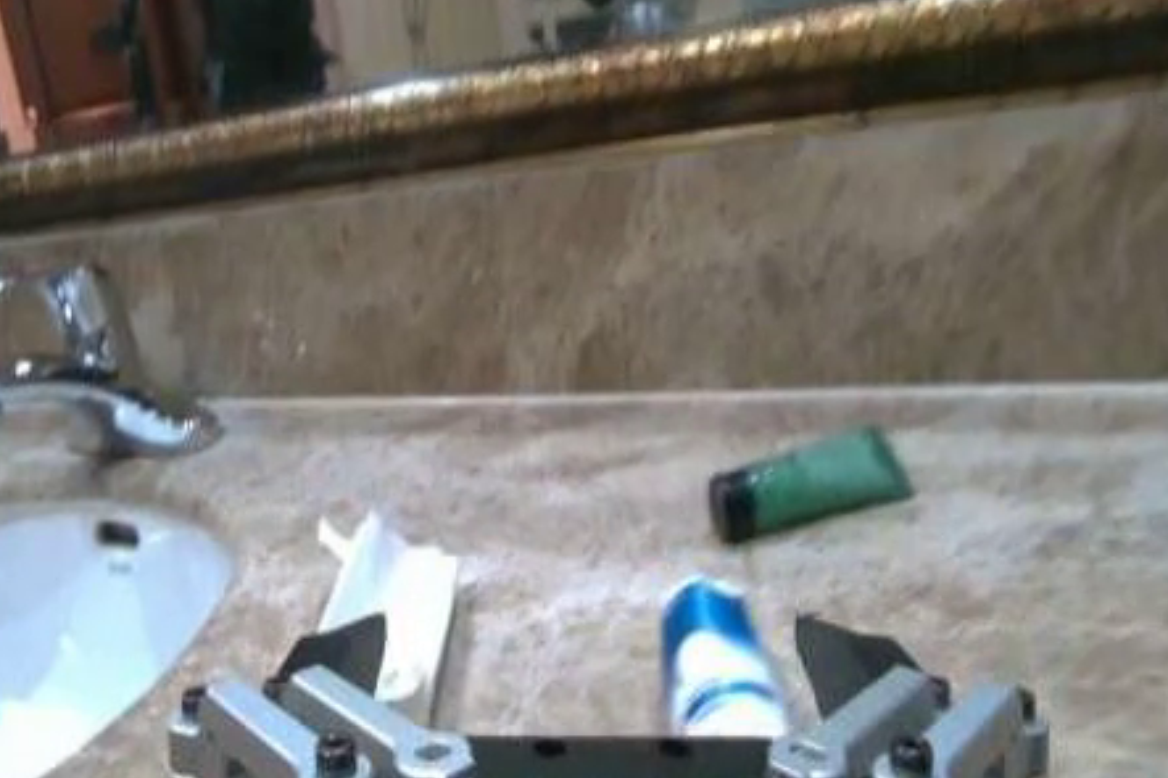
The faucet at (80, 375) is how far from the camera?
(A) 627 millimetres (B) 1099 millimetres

A

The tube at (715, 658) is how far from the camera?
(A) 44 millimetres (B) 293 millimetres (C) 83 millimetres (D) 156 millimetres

B

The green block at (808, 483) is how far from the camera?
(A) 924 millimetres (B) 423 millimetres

B

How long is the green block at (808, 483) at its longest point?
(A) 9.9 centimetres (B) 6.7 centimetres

A

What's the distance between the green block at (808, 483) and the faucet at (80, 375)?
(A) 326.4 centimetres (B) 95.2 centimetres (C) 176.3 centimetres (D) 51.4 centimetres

D

